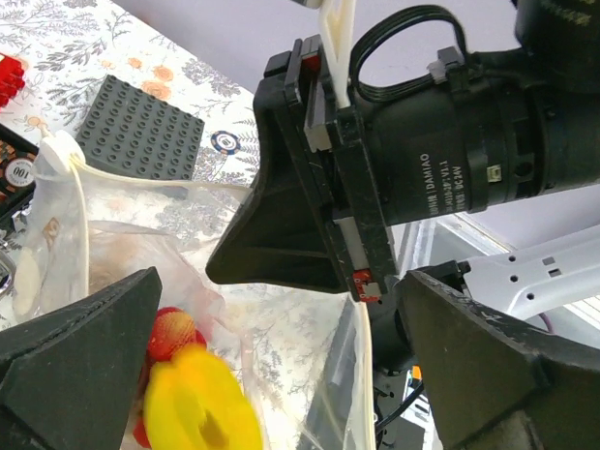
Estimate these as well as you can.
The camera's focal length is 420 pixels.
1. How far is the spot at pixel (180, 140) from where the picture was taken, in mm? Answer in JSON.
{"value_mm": 498}
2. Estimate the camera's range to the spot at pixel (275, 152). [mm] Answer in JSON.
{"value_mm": 161}
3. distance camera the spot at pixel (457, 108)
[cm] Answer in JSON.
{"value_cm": 14.5}
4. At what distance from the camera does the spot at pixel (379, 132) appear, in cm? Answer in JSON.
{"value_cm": 15.2}
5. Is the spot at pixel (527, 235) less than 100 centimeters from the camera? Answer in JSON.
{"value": true}
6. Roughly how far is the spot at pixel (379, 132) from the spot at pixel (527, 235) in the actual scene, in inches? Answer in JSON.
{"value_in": 25.7}
